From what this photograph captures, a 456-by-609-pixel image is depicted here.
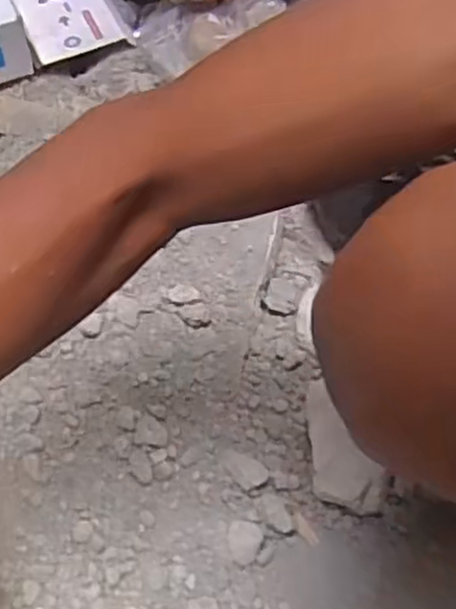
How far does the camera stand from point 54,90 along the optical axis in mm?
730

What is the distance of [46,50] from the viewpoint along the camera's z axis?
73.3 cm

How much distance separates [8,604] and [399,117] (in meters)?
0.422

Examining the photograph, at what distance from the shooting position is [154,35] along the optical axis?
70.8 centimetres

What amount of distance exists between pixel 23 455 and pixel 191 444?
123 mm

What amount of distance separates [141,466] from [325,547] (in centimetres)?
14.2

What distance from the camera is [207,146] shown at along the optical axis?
0.844 ft

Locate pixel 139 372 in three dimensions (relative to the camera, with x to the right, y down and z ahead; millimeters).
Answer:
(-69, 51, 560)

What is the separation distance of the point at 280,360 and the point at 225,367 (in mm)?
52

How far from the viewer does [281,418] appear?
0.585 meters

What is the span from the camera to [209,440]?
21.87 inches

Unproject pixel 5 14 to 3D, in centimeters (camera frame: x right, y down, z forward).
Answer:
(-22.3, -29.0, 67.9)

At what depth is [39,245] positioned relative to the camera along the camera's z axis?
0.886 feet

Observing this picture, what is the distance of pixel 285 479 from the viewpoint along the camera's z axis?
54.8 centimetres

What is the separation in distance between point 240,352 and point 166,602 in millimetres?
191

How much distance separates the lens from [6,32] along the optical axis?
66.8 centimetres

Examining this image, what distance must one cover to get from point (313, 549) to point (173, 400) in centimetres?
14.2

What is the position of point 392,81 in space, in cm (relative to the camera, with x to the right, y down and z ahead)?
(5.1, -7.1, 23.0)
